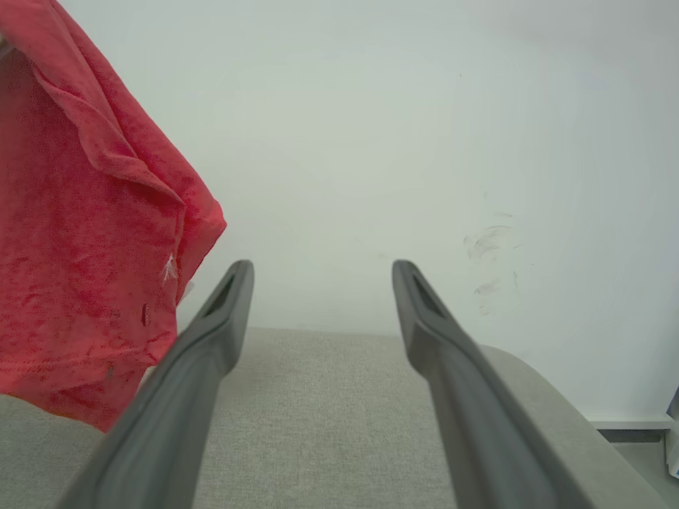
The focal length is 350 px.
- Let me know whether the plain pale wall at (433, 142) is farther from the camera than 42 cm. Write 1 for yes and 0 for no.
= 1
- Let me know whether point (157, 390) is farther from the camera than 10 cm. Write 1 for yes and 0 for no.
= 0
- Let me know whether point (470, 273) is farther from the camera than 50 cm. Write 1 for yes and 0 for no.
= 1
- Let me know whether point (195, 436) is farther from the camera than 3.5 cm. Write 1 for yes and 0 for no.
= 1
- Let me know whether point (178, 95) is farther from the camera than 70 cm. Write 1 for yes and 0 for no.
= 0
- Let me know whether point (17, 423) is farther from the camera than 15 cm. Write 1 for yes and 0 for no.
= 1
